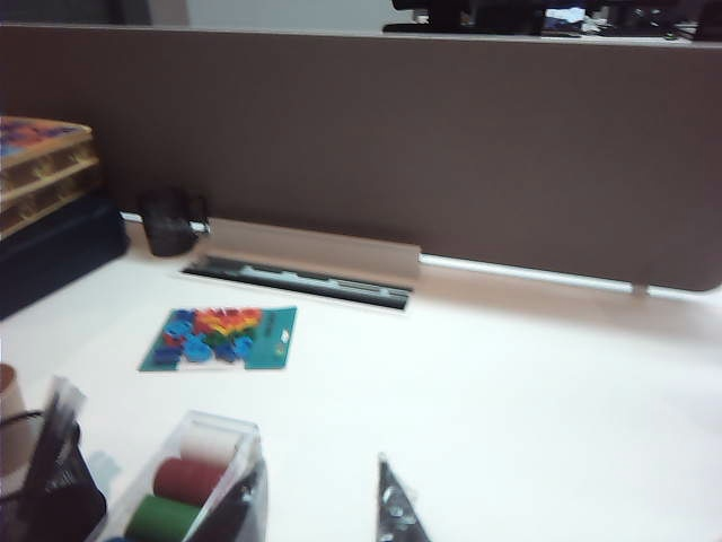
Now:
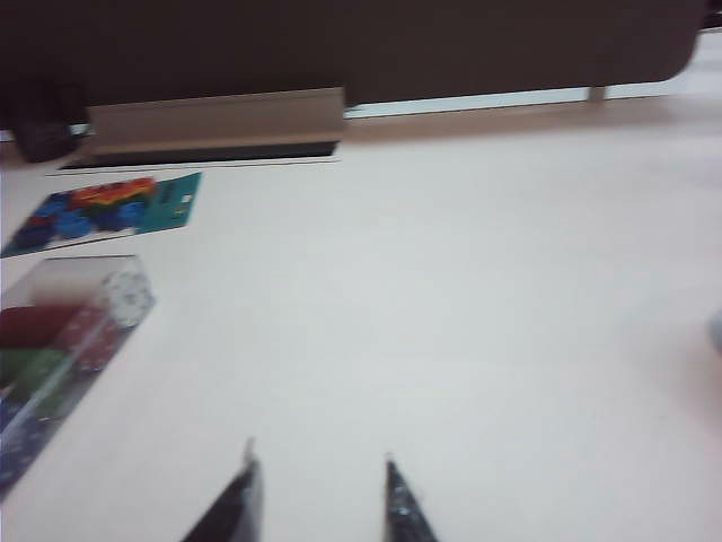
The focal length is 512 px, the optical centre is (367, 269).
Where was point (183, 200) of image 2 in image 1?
[282, 338]
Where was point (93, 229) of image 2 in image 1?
[212, 357]
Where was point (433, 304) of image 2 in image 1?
[474, 512]
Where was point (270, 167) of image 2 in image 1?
[353, 312]
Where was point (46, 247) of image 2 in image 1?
[175, 369]
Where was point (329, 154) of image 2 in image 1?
[404, 305]
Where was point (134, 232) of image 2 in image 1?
[244, 366]
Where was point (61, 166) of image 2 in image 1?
[182, 268]
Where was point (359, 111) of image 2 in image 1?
[429, 259]
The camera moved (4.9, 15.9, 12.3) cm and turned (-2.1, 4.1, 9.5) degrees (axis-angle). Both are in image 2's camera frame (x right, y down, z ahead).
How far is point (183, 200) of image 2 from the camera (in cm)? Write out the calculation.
Same point in image 1: (282, 338)
Lens distortion: small
Without the rotation = (282, 338) rotated by (2.1, -4.1, -9.5) degrees = (256, 336)
Disparity in y = 336 − 200 = 136 px
Pixels from centre = 336 − 269 = 67 px
Depth = (focal length × move down − pixels from centre × move ahead) ÷ disparity = (512 × 15.9 − 67 × 12.3) ÷ 136 = (8140.8 − 824.1) ÷ 136 = 7316.7 ÷ 136 = 53.8 cm
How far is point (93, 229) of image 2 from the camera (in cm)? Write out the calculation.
Same point in image 1: (212, 357)
Lens distortion: small
Without the rotation = (212, 357) rotated by (2.1, -4.1, -9.5) degrees = (188, 367)
Disparity in y = 367 − 229 = 138 px
Pixels from centre = 367 − 269 = 98 px
Depth = (focal length × move down − pixels from centre × move ahead) ÷ disparity = (512 × 15.9 − 98 × 12.3) ÷ 138 = (8140.8 − 1205.4) ÷ 138 = 6935.4 ÷ 138 = 50.3 cm
